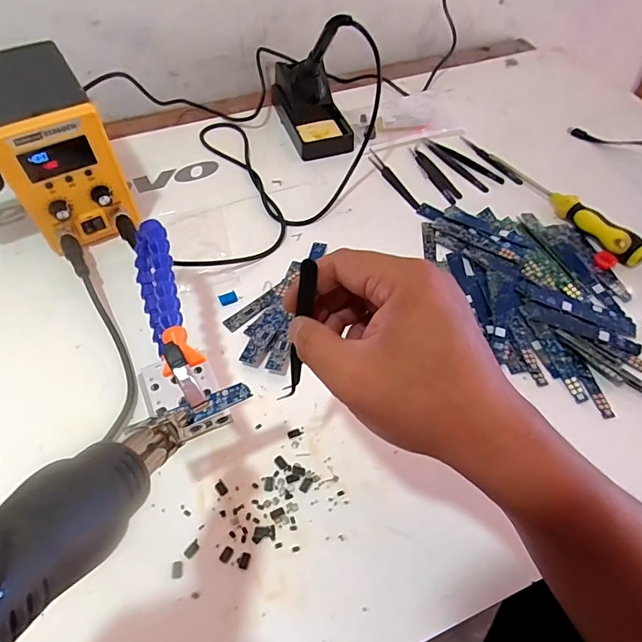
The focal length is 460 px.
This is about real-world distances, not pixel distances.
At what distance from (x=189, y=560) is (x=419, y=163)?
0.493m

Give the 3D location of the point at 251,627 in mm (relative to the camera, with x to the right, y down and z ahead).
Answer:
(-44, 197, 297)

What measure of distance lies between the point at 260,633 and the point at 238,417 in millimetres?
151

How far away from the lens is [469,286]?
0.457 m

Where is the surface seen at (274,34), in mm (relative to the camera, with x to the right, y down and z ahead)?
(-66, -413, 666)

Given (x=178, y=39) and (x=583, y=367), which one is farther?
(x=178, y=39)

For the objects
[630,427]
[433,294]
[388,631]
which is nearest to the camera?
[433,294]

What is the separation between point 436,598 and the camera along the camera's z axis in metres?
0.307

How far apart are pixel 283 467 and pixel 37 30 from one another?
589 millimetres

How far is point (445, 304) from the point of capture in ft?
0.714

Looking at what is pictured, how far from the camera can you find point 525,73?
2.251ft

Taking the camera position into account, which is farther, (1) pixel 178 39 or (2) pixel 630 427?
(1) pixel 178 39

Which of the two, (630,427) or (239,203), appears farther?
(239,203)

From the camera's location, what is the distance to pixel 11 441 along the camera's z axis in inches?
14.30

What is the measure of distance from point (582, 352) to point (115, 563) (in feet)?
1.341

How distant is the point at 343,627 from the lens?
29.7cm

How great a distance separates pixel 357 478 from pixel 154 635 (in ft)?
0.542

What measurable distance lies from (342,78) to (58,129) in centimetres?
48.3

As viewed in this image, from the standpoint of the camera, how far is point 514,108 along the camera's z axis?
63.0 cm

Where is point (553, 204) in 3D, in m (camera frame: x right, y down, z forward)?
(0.259, -0.129, 0.516)

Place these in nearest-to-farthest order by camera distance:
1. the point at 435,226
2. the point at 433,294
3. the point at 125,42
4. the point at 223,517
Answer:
the point at 433,294
the point at 223,517
the point at 435,226
the point at 125,42

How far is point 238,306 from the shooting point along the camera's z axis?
44.5 centimetres

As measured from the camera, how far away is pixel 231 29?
0.646 m
